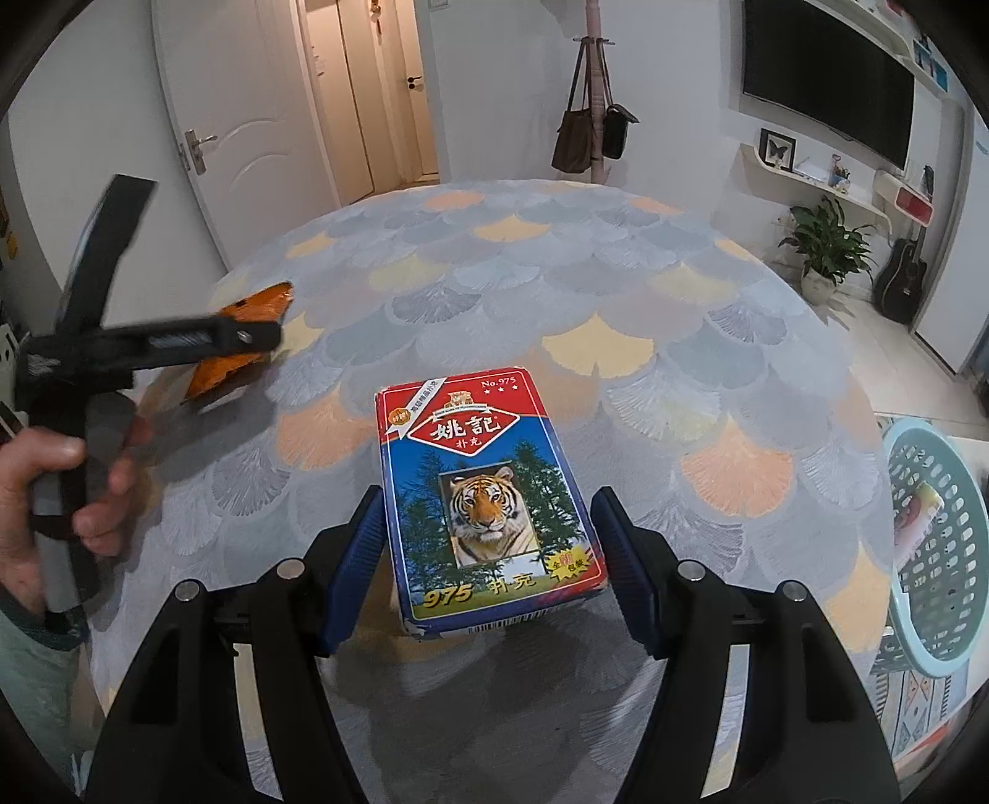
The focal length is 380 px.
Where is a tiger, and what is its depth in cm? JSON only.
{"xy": [489, 514], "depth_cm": 10.1}
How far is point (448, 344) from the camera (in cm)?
19.6
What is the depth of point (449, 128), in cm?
135.4
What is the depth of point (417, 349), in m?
0.197
